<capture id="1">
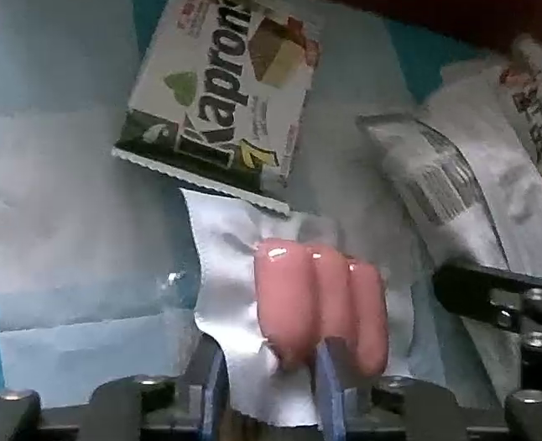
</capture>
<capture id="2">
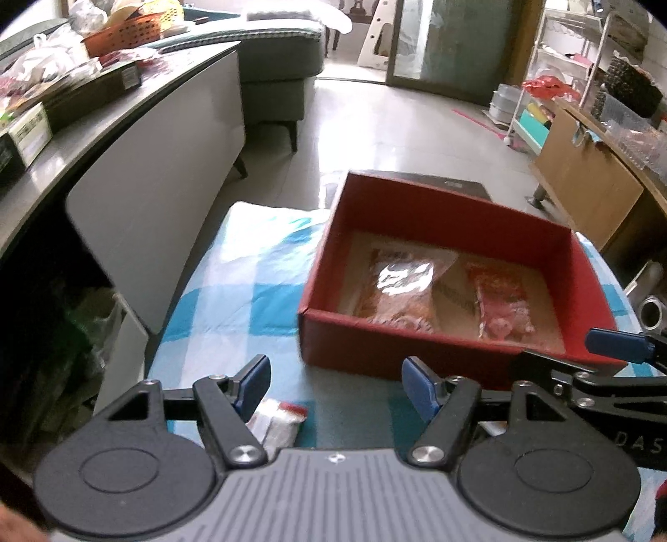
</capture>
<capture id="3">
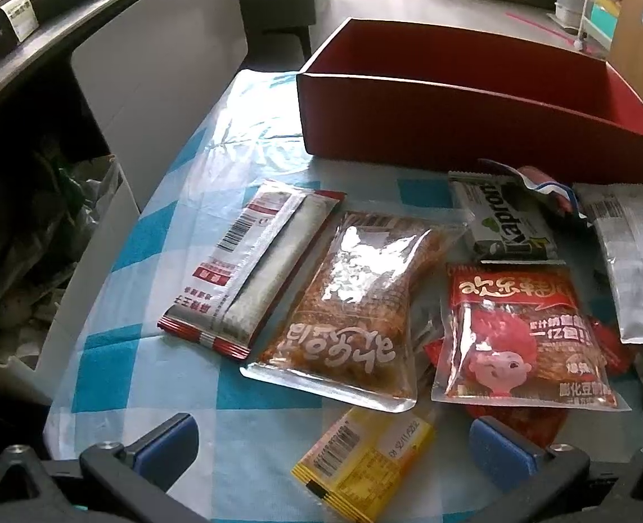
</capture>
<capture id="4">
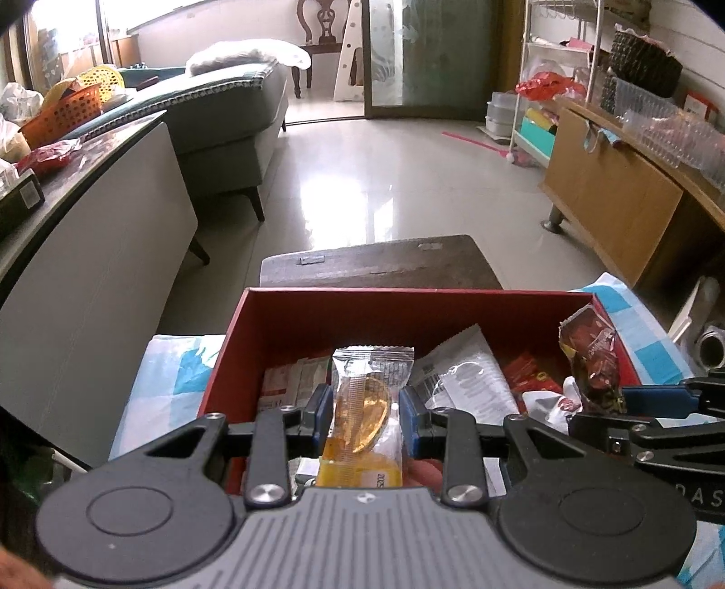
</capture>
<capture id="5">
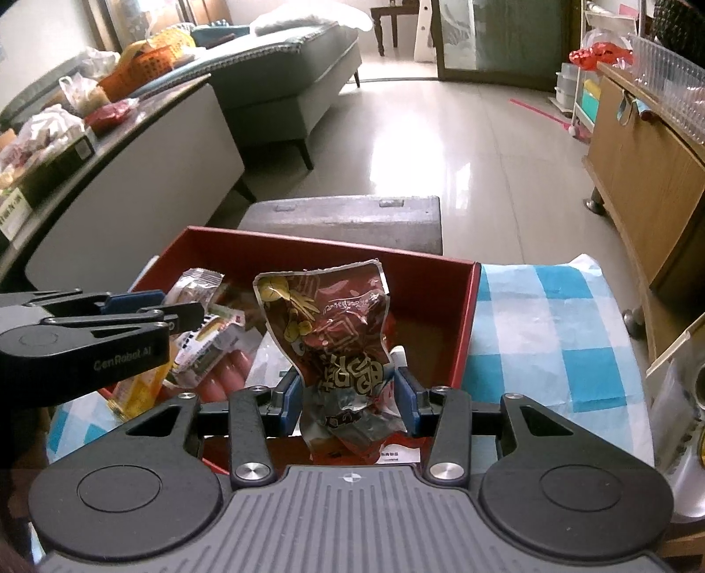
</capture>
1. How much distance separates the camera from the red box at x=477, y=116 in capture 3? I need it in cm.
About 26 centimeters
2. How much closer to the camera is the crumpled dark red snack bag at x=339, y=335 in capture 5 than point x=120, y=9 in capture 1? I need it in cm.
8 centimeters
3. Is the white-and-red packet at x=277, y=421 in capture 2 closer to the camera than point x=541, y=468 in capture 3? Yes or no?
No
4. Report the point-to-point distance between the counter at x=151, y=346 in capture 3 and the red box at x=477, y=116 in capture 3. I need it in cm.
About 26 centimeters
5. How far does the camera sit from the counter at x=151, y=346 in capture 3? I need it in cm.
About 23 centimeters
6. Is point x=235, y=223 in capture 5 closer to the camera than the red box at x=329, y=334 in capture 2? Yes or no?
No
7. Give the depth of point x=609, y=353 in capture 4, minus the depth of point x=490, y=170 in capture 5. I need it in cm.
-70 centimeters
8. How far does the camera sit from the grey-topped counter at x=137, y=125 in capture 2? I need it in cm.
About 29 centimeters
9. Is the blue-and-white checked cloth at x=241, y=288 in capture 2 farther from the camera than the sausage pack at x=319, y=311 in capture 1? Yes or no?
Yes
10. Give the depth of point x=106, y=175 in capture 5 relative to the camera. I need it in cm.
About 41 centimeters
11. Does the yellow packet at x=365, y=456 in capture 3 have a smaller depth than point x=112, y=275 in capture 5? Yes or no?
Yes
